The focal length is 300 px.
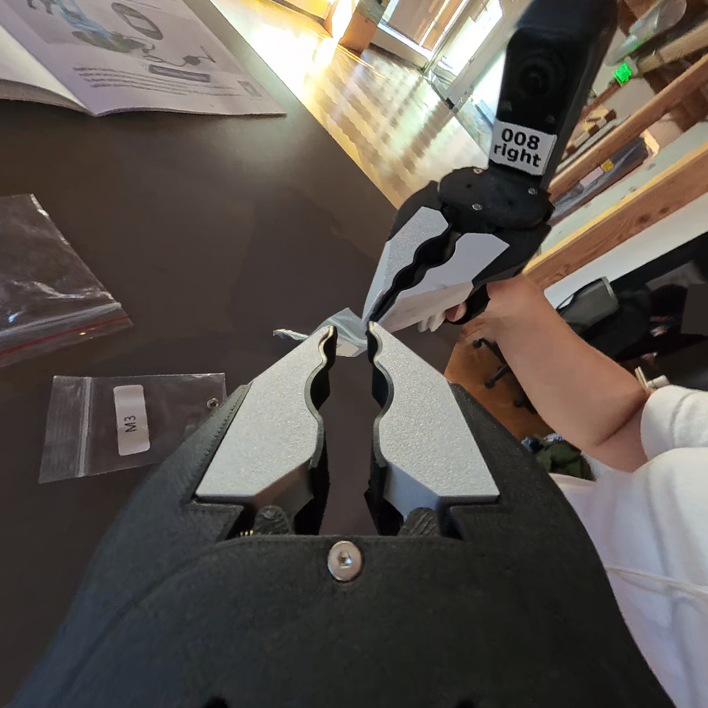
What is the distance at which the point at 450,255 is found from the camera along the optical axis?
0.576 ft

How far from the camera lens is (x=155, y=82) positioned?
0.734ft

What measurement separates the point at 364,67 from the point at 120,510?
6.75 metres

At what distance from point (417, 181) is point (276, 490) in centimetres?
450.5

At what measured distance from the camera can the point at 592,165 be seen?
3214 millimetres

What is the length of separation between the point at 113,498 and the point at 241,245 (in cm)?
15.8

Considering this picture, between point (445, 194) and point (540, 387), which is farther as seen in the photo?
point (540, 387)

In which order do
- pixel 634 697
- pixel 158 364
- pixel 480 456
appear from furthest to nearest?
1. pixel 158 364
2. pixel 480 456
3. pixel 634 697

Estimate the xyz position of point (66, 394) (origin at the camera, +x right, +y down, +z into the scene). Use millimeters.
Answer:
(-112, 16, 116)

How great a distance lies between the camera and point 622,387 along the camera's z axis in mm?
302

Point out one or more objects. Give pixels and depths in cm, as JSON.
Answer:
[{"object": "dark table", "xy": [184, 214], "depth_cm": 18.7}]

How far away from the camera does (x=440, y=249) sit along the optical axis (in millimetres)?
194

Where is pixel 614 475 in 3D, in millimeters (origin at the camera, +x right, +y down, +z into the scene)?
(216, 101, 247)

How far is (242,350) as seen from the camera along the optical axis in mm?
168

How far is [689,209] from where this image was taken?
12.084 feet

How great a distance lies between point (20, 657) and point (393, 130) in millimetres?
5348

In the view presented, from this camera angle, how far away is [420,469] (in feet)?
0.23

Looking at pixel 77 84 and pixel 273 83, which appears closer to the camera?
pixel 77 84
